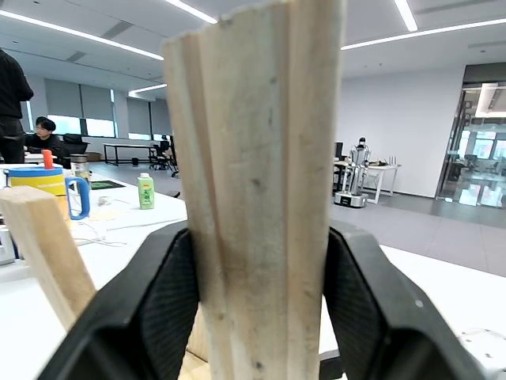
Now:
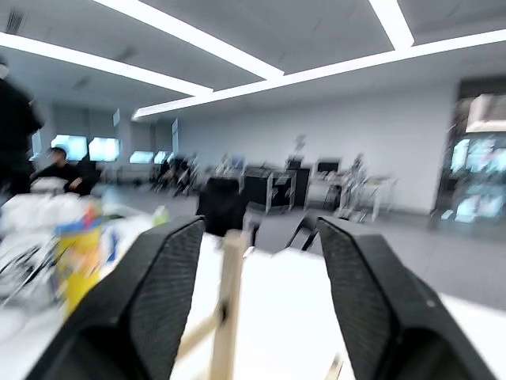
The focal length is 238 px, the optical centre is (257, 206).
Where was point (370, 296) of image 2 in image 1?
on the gripper
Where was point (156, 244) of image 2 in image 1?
on the gripper
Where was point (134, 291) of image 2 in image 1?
on the gripper
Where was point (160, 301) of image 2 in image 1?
on the gripper
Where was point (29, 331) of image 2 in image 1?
out of view
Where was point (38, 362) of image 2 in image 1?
on the gripper
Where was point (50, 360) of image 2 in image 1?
on the gripper
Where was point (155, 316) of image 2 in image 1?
on the gripper
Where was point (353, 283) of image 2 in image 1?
on the gripper
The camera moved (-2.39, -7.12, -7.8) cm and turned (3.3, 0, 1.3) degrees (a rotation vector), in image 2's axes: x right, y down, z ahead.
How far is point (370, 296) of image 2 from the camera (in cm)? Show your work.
Same point in image 1: it moves with the camera, so can't triangulate
Depth by eye ~ 5.6 cm
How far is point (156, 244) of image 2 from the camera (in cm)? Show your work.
Same point in image 1: it moves with the camera, so can't triangulate
Depth by eye ~ 6.9 cm
